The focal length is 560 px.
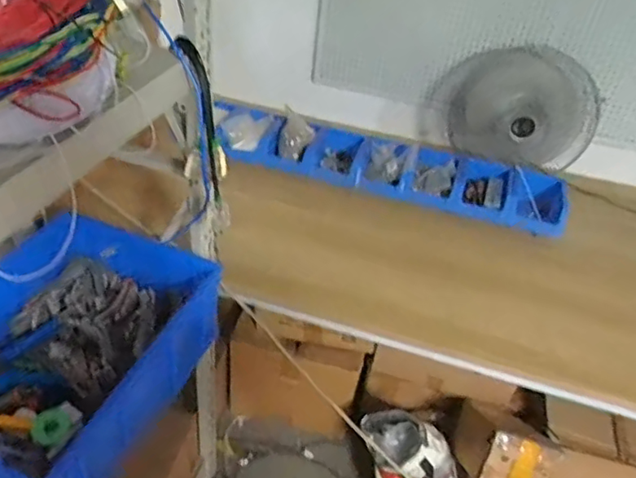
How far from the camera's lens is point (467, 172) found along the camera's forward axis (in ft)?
4.673

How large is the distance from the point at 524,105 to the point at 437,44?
0.273 meters

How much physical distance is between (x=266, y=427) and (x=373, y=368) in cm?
39.4

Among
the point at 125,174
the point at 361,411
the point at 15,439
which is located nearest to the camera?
the point at 15,439

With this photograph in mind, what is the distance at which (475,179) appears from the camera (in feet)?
4.668

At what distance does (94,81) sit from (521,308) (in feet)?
3.956

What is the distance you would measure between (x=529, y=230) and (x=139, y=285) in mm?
980

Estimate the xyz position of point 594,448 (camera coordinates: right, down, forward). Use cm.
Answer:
(68.2, 51.9, 141.1)

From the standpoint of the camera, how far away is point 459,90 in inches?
60.00

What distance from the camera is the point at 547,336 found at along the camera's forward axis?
1487 millimetres

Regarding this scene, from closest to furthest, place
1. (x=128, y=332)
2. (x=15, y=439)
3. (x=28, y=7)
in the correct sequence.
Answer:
(x=28, y=7)
(x=15, y=439)
(x=128, y=332)

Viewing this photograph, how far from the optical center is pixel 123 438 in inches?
33.81

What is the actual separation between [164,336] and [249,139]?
0.704m

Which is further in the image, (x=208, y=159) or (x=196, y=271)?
(x=196, y=271)

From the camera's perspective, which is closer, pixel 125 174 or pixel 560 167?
pixel 125 174

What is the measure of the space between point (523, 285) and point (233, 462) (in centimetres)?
92.7

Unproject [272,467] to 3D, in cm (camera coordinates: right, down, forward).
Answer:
(-13.4, 65.9, 159.6)

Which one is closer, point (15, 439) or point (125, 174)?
point (15, 439)

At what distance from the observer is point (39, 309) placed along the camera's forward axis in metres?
0.974

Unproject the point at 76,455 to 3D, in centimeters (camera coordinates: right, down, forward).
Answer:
(-34.9, 31.2, 78.6)

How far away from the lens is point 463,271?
1.474 metres

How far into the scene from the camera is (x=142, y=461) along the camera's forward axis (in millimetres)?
1207

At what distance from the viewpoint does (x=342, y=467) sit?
1.633 m
